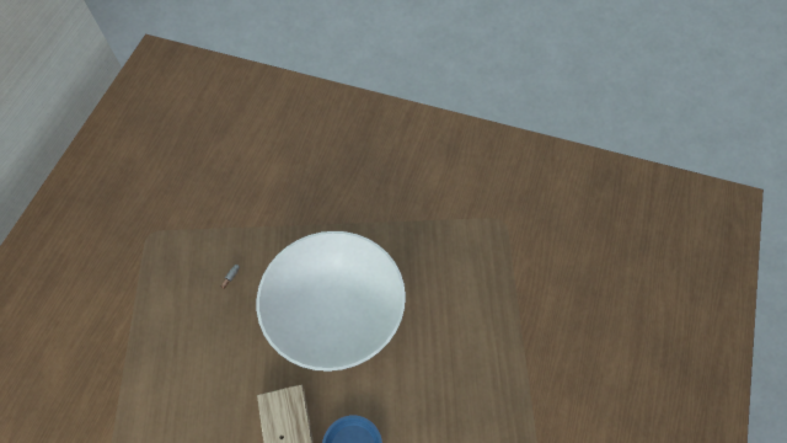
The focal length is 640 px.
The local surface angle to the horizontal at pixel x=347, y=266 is 43 degrees.
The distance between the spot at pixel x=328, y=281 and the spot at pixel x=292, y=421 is 16.3 centimetres.
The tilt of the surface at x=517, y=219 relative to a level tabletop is 0 degrees.
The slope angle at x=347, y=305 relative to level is 0 degrees.
